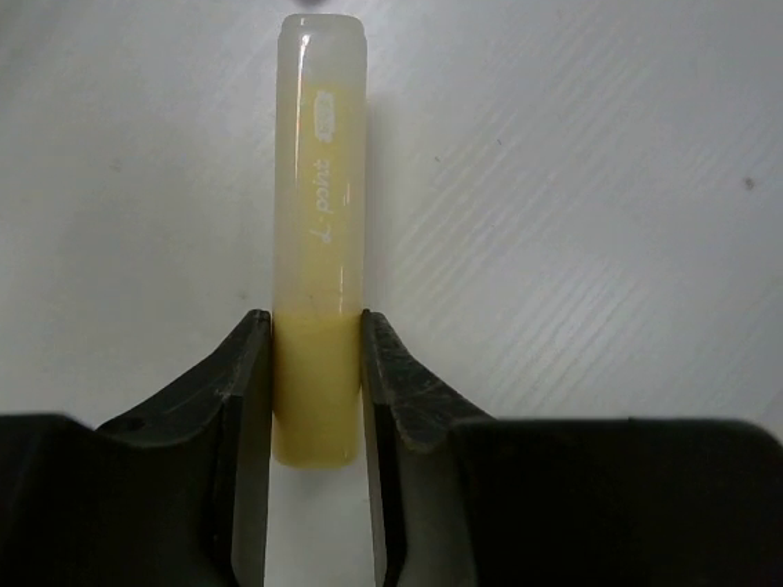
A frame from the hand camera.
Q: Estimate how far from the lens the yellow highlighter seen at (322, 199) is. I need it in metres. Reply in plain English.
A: The camera sees the yellow highlighter seen at (322, 199) at a depth of 0.139 metres.
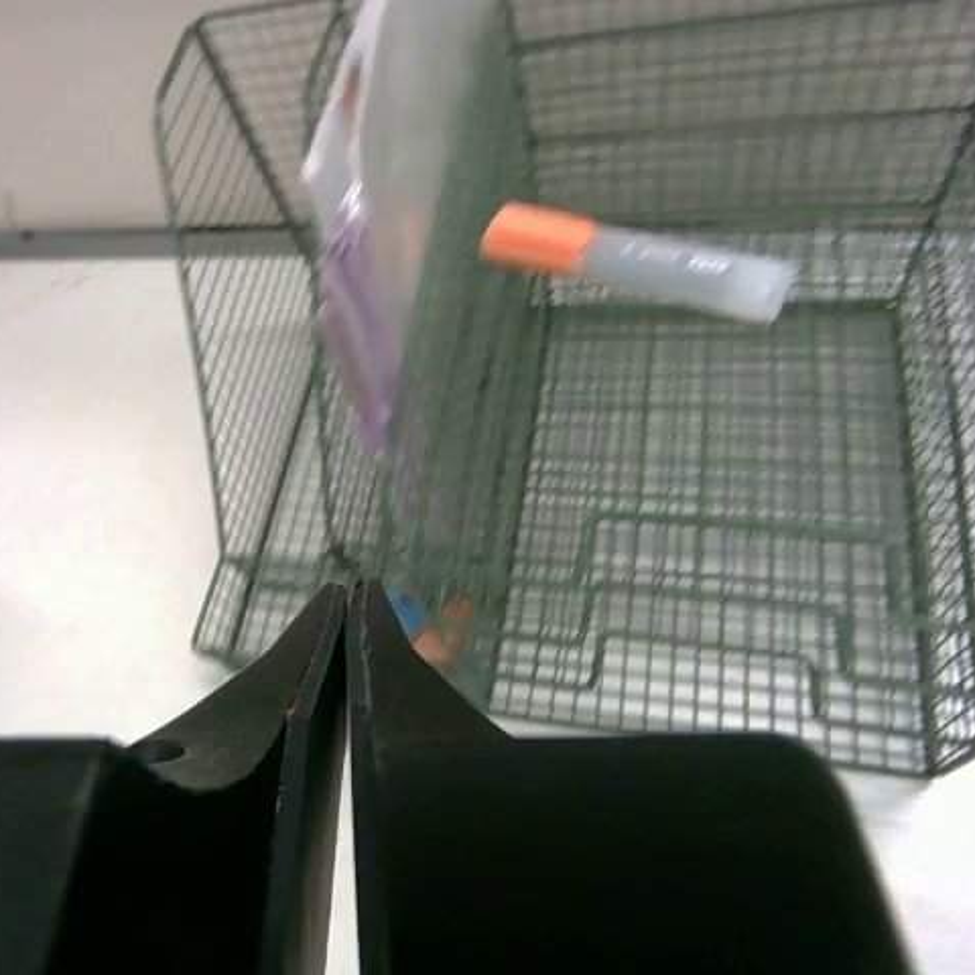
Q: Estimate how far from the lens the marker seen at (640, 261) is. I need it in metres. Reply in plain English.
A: The camera sees the marker seen at (640, 261) at a depth of 0.293 metres.
